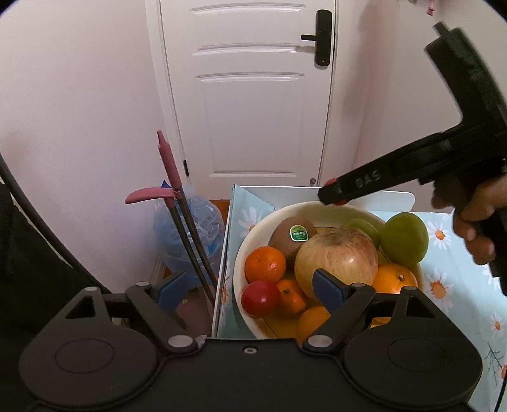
(1) If this photo were flipped upside down, would the kiwi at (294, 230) appear above the round red fruit at (261, 298)?
Solution: No.
(2) Printing this photo line by line beginning at the top, would the black lever handle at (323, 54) start printing earlier than the round red fruit at (261, 298)?
Solution: Yes.
